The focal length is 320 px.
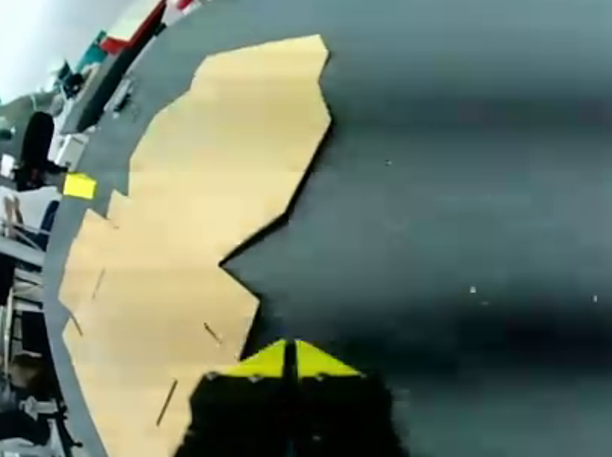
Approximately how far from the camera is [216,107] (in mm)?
258

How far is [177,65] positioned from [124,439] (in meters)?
0.48

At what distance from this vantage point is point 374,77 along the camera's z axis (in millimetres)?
173

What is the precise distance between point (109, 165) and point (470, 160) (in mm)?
483

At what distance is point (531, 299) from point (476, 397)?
0.135 feet

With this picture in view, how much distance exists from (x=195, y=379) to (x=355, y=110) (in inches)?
7.33

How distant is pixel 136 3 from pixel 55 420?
9.639 ft

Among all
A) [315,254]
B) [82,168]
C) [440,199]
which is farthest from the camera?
[82,168]

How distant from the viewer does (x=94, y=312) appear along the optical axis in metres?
0.28

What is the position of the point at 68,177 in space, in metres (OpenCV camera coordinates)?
(-0.292, -0.062, 0.307)

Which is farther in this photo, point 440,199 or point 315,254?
point 315,254

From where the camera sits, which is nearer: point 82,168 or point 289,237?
point 289,237

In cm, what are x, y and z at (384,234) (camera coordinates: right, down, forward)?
(3.5, 0.3, 13.8)

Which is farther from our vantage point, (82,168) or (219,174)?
(82,168)

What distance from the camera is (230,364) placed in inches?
6.22

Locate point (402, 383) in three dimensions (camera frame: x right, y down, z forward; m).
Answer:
(0.039, 0.061, 0.111)

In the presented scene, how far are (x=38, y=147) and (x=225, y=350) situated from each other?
394mm

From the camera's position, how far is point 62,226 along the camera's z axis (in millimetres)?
513

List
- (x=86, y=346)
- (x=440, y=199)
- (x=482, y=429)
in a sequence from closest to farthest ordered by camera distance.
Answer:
(x=482, y=429) → (x=440, y=199) → (x=86, y=346)

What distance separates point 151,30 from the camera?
106.0cm

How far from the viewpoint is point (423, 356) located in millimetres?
110

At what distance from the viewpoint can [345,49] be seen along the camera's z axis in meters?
0.20

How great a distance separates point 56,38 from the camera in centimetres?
185.5
